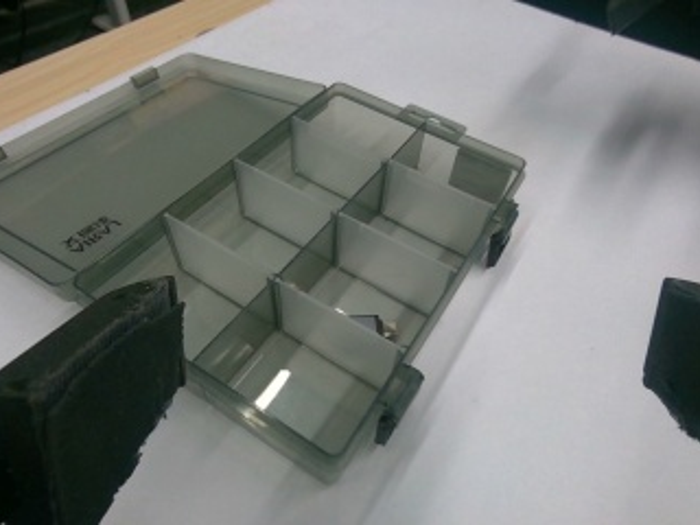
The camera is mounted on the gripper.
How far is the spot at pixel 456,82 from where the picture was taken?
0.394 m
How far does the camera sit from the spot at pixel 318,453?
0.159 m
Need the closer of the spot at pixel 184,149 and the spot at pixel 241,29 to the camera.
The spot at pixel 184,149
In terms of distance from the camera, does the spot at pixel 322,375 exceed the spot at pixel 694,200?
No
